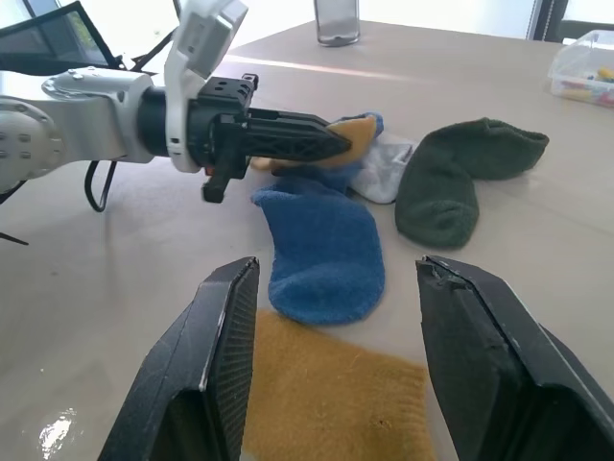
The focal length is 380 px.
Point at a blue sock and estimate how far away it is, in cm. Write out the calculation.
Pixel: (327, 278)
Edge pixels: (275, 253), (377, 235)
Span in pixels = √((377 − 275)² + (253 − 235)²) = 104 px
Actual span ≈ 7.5 cm
Distance = focal length × actual span / span in pixels = 380 × 7.5 / 104 = 27.4 cm
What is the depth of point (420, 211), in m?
0.297
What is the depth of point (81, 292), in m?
0.297
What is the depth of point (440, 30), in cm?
70.9
